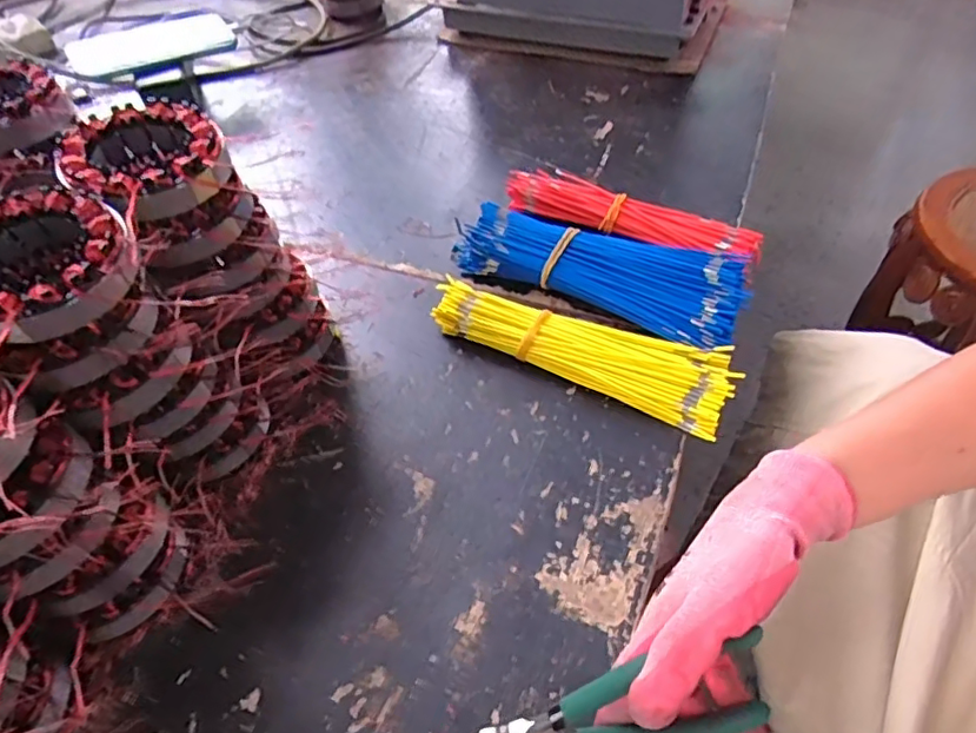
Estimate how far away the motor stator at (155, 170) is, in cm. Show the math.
Edge pixels: (57, 163), (231, 163)
Real size ≈ 10.3 cm
Apparent size = 231 − 57 = 174 px
Focal length ≈ 660 px
Distance = focal length × real size ÷ apparent size = 660 × 10.3 ÷ 174 = 39.1 cm
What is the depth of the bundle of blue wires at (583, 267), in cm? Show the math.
Edge pixels: (454, 244), (742, 307)
Real size ≈ 25.5 cm
Apparent size = √((742 − 454)² + (307 − 244)²) = 295 px
Distance = focal length × real size ÷ apparent size = 660 × 25.5 ÷ 295 = 57.1 cm
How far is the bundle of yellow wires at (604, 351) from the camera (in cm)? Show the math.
Edge pixels: (439, 284), (727, 401)
Real size ≈ 24.6 cm
Apparent size = √((727 − 439)² + (401 − 284)²) = 311 px
Distance = focal length × real size ÷ apparent size = 660 × 24.6 ÷ 311 = 52.2 cm
